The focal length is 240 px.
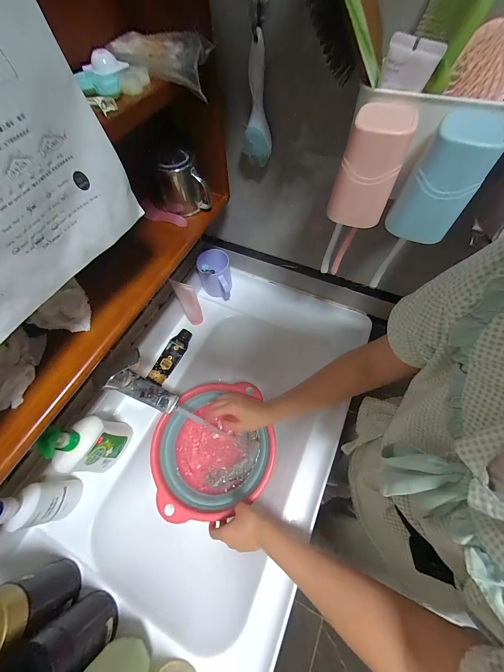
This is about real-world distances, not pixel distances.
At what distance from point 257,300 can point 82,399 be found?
0.47m

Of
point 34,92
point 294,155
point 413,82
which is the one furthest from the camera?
point 294,155

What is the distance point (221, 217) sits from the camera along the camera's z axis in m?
0.58

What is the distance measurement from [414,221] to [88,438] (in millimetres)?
576

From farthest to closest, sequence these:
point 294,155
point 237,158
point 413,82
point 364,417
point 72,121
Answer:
1. point 364,417
2. point 237,158
3. point 294,155
4. point 413,82
5. point 72,121

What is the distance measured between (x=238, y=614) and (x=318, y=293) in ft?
2.24

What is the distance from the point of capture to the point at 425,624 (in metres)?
0.25

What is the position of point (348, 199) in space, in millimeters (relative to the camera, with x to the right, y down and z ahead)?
(110, -155, 274)

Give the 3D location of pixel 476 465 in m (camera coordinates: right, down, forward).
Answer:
(0.170, 0.098, 0.182)

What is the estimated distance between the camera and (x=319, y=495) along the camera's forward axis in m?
0.45

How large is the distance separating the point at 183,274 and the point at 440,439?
25.93 inches

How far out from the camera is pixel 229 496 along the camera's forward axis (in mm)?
532

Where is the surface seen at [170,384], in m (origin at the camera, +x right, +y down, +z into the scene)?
(-0.199, 0.119, 0.589)

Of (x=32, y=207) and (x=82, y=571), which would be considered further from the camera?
(x=82, y=571)

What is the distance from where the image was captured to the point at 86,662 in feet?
1.02

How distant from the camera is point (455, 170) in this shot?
218 millimetres

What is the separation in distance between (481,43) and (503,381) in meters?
0.30

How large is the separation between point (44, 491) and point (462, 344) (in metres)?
0.62

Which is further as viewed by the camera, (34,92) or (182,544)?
(182,544)

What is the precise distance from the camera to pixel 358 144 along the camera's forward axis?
9.01 inches

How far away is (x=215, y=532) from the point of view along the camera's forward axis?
0.44m

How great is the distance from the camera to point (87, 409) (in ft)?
1.61
